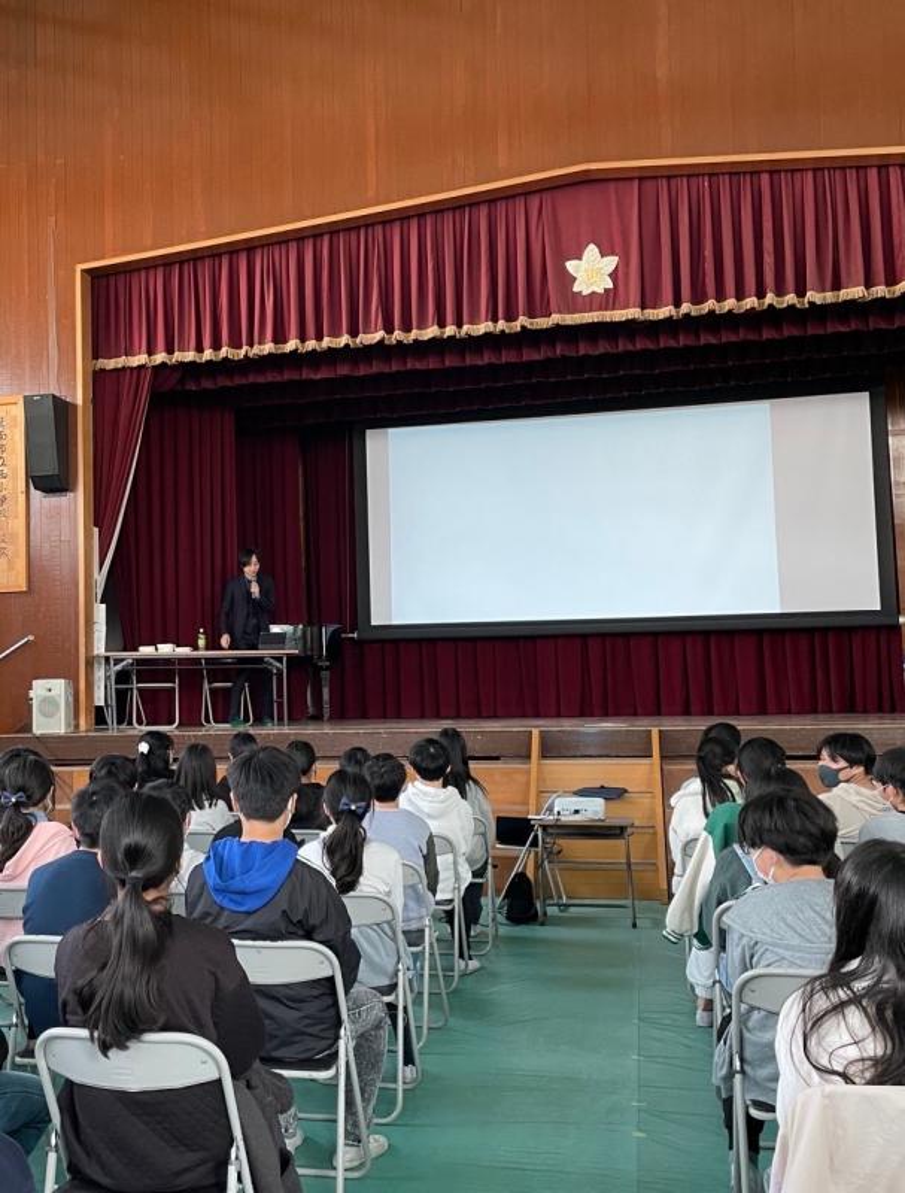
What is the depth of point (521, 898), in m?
5.188
